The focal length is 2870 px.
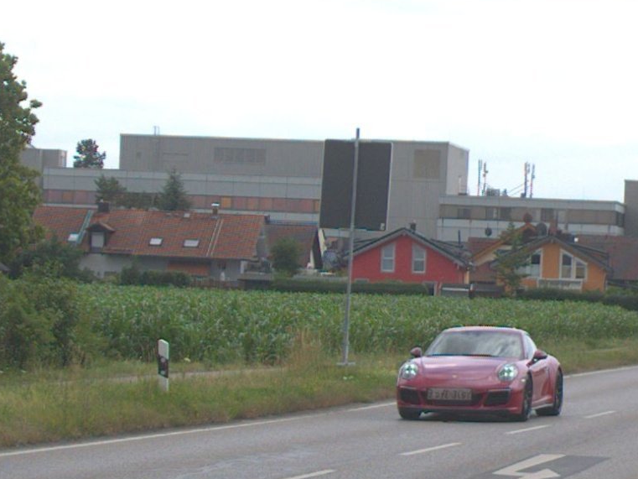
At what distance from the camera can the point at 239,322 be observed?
63.7 metres

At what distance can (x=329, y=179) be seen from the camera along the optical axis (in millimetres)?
51207

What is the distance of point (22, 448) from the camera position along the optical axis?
27828 millimetres

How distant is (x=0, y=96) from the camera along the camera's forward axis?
55.2 m

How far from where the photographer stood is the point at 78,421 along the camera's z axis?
31.3 metres

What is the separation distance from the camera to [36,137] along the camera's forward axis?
2228 inches

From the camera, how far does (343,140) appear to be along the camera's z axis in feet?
168
